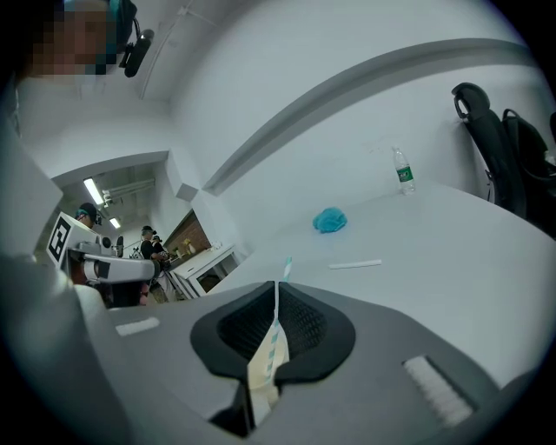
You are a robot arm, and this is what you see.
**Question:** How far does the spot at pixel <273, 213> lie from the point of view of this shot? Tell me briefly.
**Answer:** Looks like 1.196 meters.

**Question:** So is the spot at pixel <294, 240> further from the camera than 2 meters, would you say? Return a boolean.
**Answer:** False

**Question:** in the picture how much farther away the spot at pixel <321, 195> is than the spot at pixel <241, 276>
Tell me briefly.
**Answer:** Just about 0.405 meters.

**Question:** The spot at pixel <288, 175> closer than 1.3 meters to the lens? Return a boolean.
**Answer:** True

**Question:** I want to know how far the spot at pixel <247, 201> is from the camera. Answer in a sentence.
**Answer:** It's 1.312 meters away.

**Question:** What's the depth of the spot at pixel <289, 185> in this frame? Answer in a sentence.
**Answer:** The depth is 1.015 meters.

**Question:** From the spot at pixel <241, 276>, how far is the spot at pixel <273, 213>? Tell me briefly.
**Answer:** Around 0.752 meters.

